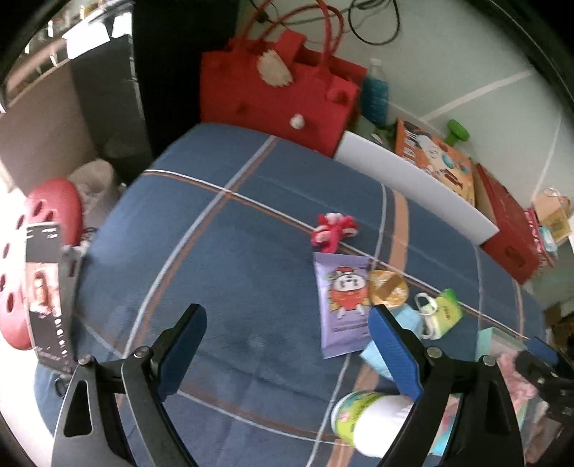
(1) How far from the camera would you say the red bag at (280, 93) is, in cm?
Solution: About 32.3 cm.
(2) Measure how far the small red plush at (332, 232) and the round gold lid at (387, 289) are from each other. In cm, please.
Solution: About 8.9 cm.
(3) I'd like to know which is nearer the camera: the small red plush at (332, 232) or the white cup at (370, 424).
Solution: The white cup.
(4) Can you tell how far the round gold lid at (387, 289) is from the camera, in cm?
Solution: About 22.0 cm.
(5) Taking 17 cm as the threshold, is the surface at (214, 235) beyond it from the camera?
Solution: Yes.
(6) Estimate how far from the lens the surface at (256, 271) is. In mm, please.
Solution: About 220 mm.
